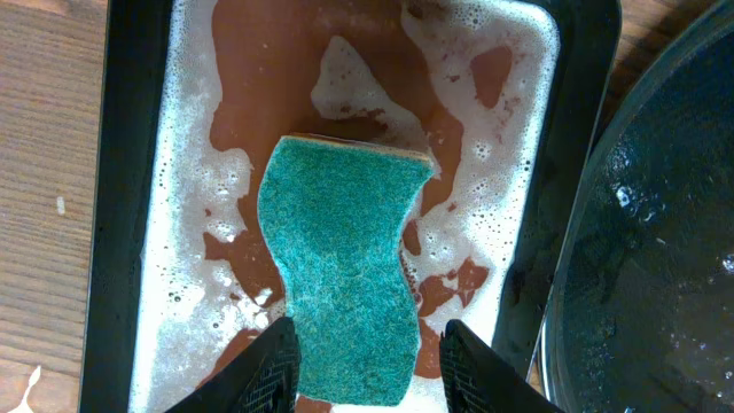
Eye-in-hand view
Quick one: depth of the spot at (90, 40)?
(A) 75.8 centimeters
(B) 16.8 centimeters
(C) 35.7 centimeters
B
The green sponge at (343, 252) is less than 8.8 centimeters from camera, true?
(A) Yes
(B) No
B
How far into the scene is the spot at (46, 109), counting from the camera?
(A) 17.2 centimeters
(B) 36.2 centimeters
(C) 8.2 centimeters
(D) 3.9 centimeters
A
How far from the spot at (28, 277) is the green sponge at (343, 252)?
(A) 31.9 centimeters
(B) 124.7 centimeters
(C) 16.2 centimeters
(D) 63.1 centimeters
C
